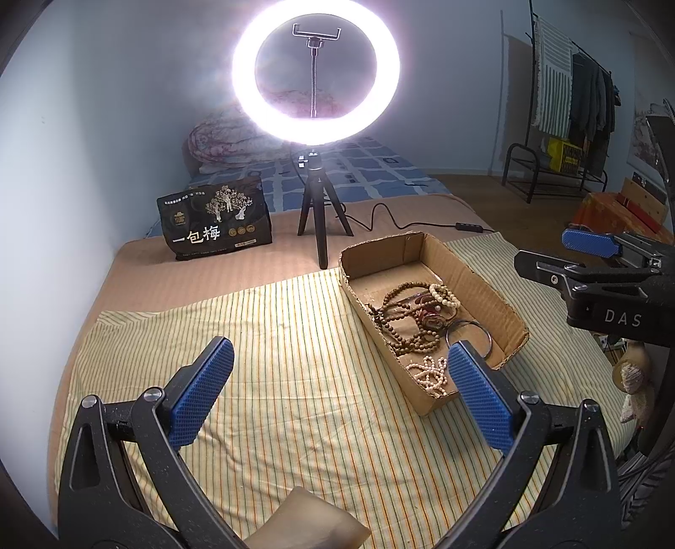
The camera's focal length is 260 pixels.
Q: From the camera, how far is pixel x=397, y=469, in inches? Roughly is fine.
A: I'd estimate 8 inches.
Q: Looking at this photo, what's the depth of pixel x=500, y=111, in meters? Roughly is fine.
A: I'd estimate 1.51 meters.
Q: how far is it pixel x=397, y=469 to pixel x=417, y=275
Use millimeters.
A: It's about 303 millimeters.
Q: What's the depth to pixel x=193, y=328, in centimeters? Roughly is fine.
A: Depth: 35 centimeters.
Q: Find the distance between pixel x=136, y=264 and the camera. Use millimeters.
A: 488 millimeters, roughly.
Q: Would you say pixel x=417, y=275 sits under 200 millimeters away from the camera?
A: No
